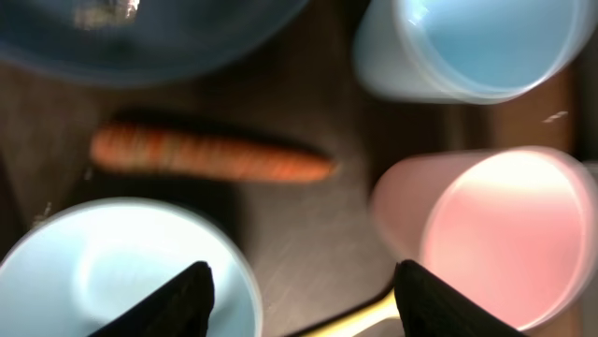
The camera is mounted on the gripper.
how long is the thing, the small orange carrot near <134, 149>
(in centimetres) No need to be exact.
about 13 centimetres
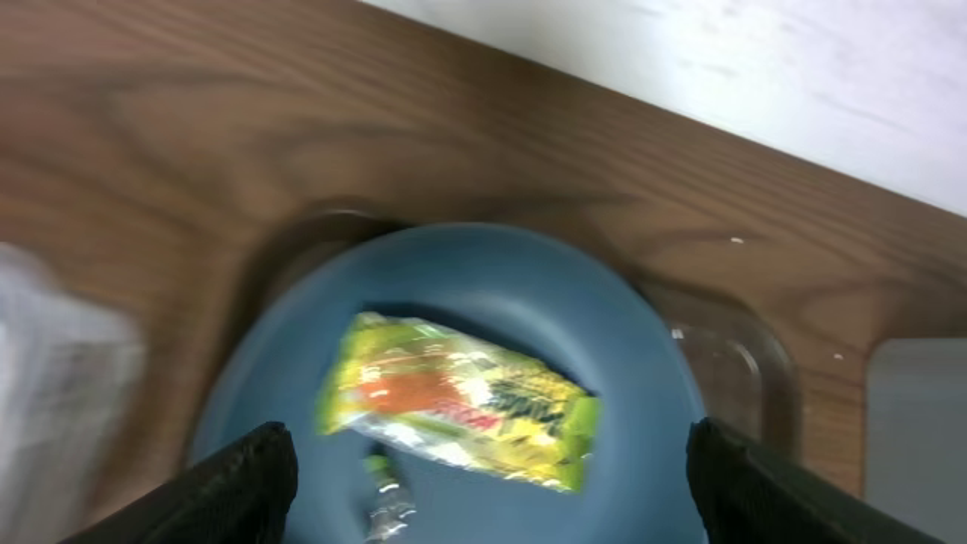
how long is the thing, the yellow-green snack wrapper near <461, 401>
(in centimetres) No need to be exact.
about 12 centimetres
